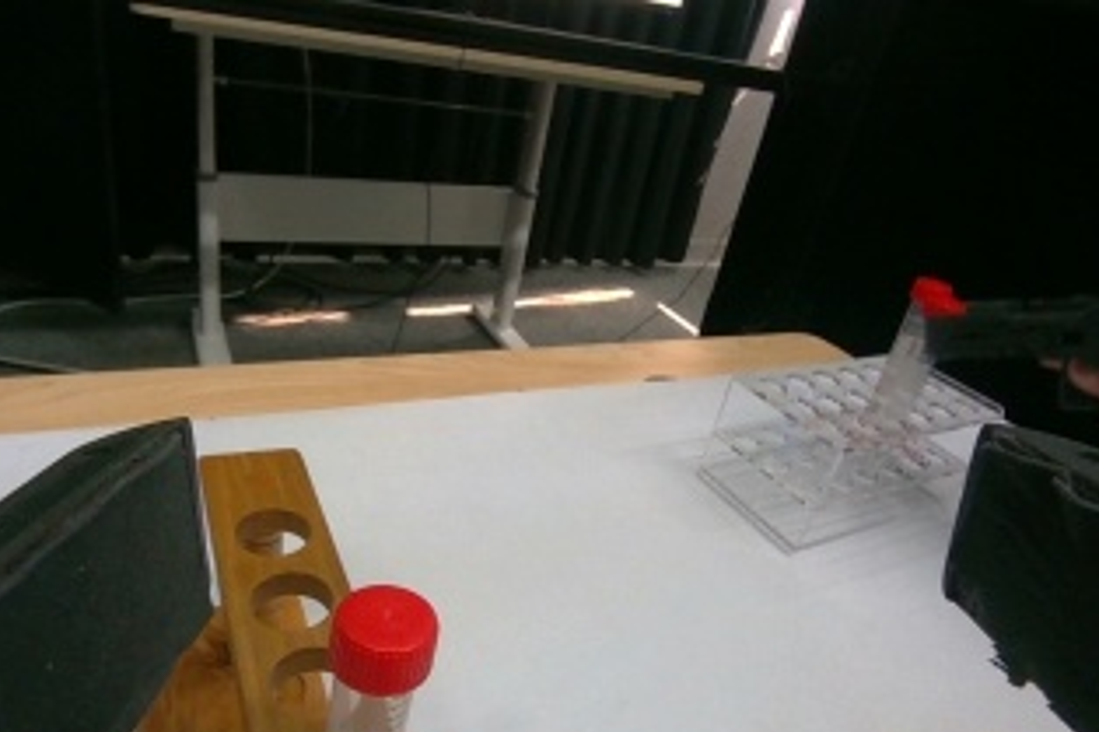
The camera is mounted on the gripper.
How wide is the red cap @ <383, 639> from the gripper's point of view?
Roughly 20 mm.

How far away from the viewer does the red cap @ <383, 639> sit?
Its depth is about 143 mm.

